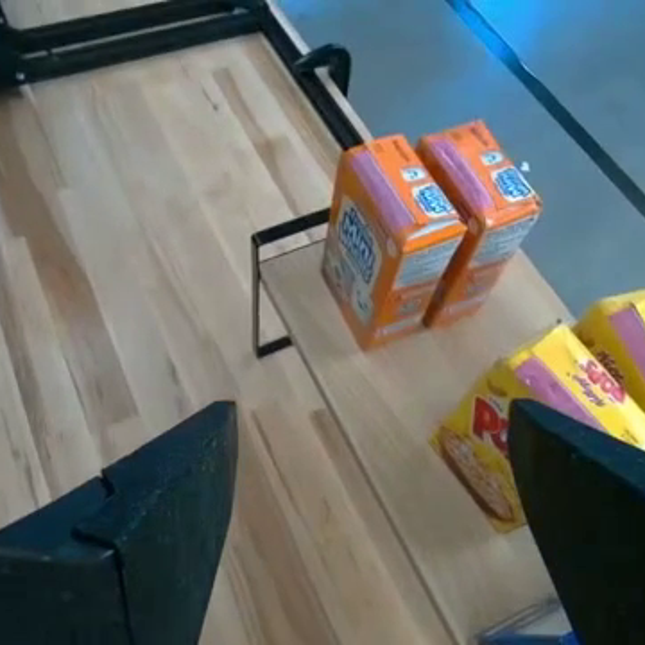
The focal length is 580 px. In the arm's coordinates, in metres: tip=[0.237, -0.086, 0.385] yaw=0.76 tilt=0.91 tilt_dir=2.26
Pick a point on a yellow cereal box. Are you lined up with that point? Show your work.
Yellow cereal box: pixel (633, 332)
Going straight down, the gripper lands at: (296, 611)
Gap right in the picture ~ 0.150 m
Gap up in the picture ~ 0.101 m
Picture right, in the arm's axes = (cos(yaw), sin(yaw)) = (cos(0.76), sin(0.76)) = (0.725, 0.689)
Picture up, in the arm's axes = (-sin(yaw), cos(yaw)) = (-0.689, 0.725)
Move = gap right * picture right + gap up * picture up = 0.150 * (0.725, 0.689) + 0.101 * (-0.689, 0.725) = (0.039, 0.177) m
New position = tip + move = (0.237, -0.086) + (0.039, 0.177) = (0.276, 0.091) m
Distance to move = sqrt(0.039**2 + 0.177**2) = 0.181 m
Lined up (within 0.02 m)? 0.181 >= 0.02, so no
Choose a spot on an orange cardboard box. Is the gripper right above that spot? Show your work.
Orange cardboard box: pixel (395, 235)
Going straight down, the gripper lands at: (296, 611)
Gap right in the picture ~ 0.036 m
Gap up in the picture ~ 0.153 m
Picture right, in the arm's axes = (cos(yaw), sin(yaw)) = (cos(0.76), sin(0.76)) = (0.725, 0.689)
Picture up, in the arm's axes = (-sin(yaw), cos(yaw)) = (-0.689, 0.725)
Move = gap right * picture right + gap up * picture up = 0.036 * (0.725, 0.689) + 0.153 * (-0.689, 0.725) = (-0.079, 0.136) m
New position = tip + move = (0.237, -0.086) + (-0.079, 0.136) = (0.158, 0.050) m
Distance to move = sqrt((-0.079)**2 + 0.136**2) = 0.157 m
Lined up (within 0.02 m)? 0.157 >= 0.02, so no
